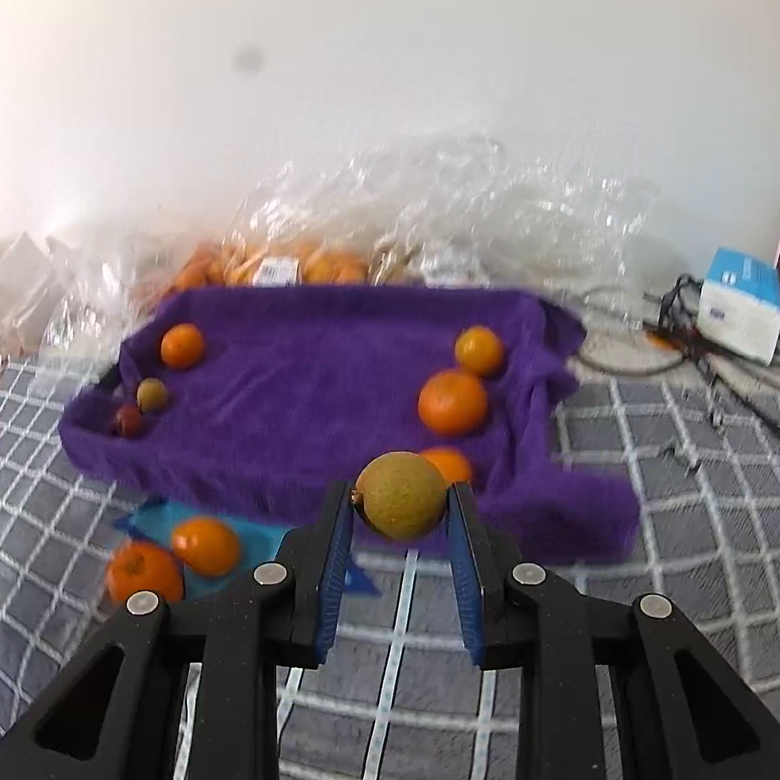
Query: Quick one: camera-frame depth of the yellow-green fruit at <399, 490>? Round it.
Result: 11 cm.
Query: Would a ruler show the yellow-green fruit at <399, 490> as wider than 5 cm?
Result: No.
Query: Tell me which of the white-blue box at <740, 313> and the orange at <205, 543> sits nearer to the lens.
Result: The orange.
